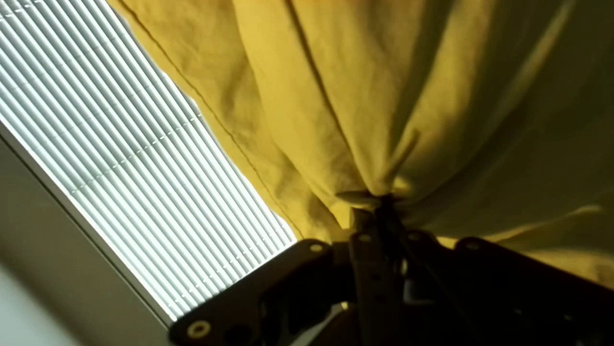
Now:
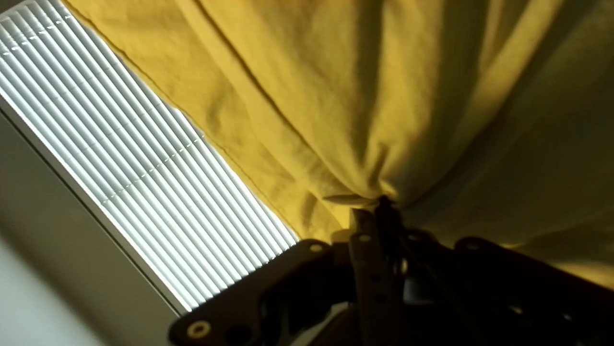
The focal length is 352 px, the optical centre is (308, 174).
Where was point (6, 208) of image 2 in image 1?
out of view
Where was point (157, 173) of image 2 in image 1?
[129, 165]
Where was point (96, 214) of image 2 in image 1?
[64, 204]
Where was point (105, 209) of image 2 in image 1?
[74, 199]
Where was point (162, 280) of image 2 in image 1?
[132, 272]
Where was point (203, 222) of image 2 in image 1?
[176, 215]
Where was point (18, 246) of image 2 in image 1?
out of view
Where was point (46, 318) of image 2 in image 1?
[10, 310]
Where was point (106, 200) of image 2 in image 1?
[75, 189]
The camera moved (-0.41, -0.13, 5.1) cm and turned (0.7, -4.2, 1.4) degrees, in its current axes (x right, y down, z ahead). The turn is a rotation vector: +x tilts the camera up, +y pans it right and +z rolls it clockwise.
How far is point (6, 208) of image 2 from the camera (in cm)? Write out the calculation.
In image 1: out of view, so can't triangulate
Estimated depth ≈ 155.0 cm
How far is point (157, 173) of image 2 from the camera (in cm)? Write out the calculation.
In image 1: (129, 165)
Lens distortion: small
Without the rotation = (129, 165) rotated by (-0.7, 4.2, -1.4) degrees = (160, 173)
Shift in x = 160 - 157 = 3 px, too small to triangulate
Estimated depth ≈ 162.8 cm
